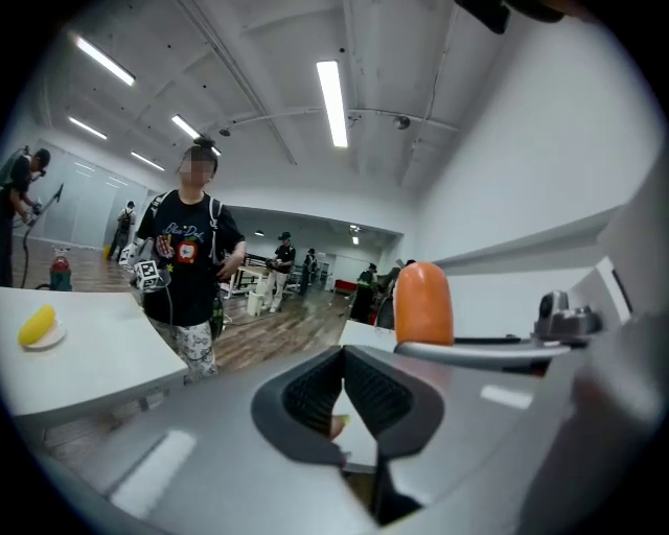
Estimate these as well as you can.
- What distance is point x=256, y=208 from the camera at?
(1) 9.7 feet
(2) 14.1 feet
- (1)
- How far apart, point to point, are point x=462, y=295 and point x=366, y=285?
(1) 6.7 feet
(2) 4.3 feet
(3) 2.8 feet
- (1)
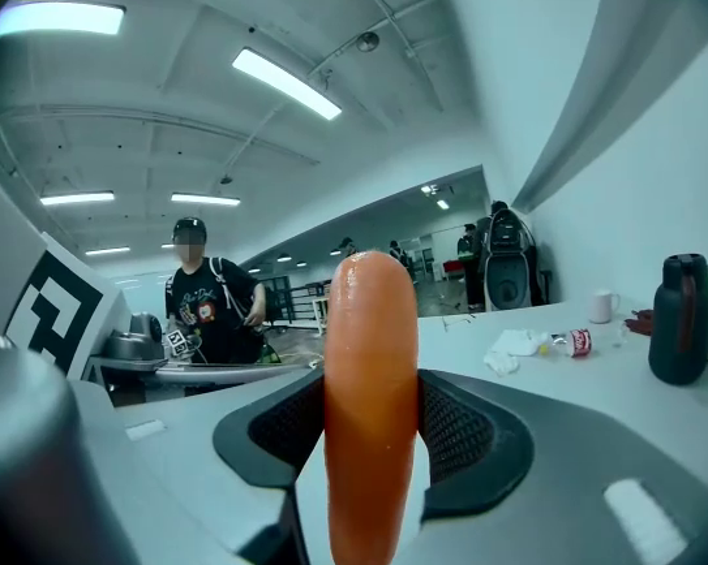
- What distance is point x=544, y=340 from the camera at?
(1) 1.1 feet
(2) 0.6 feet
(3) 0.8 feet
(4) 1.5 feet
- (1)
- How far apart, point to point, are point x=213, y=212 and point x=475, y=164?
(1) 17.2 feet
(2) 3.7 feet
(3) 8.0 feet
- (1)
